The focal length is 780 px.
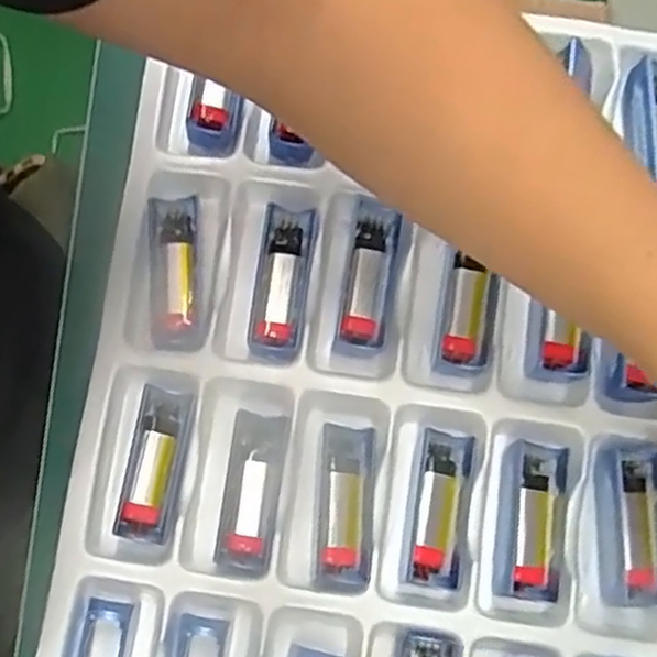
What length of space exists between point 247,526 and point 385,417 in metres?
0.090

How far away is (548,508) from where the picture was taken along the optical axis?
0.400 metres

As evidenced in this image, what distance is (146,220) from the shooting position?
0.426m

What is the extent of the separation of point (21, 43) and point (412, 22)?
0.380 m

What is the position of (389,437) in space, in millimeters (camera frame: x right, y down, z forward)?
(30, 57, 401)

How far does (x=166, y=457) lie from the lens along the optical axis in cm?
39.0

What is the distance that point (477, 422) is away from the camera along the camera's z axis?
16.24 inches

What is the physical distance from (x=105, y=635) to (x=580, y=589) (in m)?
0.241

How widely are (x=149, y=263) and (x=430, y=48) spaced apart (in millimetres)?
183

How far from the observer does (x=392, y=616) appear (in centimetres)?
37.3

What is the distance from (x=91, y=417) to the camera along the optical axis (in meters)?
0.395

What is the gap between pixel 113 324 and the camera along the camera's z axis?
0.409 metres

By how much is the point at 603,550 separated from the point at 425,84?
0.794 ft

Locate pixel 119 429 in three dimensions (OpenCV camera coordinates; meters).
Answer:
(-0.110, 0.053, 0.396)

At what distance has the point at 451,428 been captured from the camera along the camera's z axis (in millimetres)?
413

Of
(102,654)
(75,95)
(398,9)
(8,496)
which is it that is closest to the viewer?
(398,9)

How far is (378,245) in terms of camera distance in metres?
0.439

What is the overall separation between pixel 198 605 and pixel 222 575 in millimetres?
23

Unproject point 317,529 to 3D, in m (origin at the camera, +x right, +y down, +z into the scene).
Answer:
(-0.006, 0.103, 0.389)

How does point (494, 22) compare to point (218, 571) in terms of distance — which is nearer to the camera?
point (494, 22)

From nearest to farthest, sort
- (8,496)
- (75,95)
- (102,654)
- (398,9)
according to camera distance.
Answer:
(398,9) → (102,654) → (8,496) → (75,95)

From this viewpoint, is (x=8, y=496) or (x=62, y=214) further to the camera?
(x=62, y=214)

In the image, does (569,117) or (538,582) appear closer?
(569,117)
